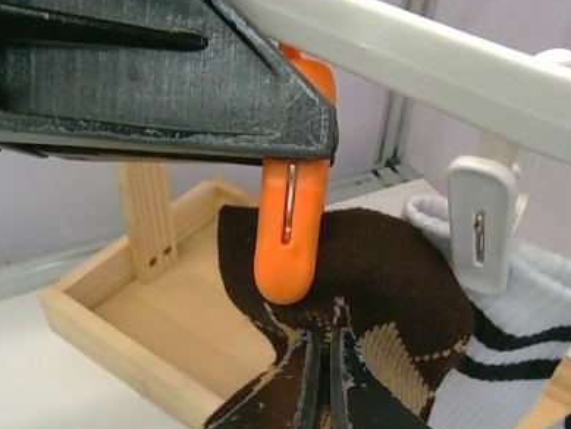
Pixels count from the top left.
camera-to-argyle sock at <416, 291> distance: 0.143 meters.
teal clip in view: 0.
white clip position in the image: <482, 218>
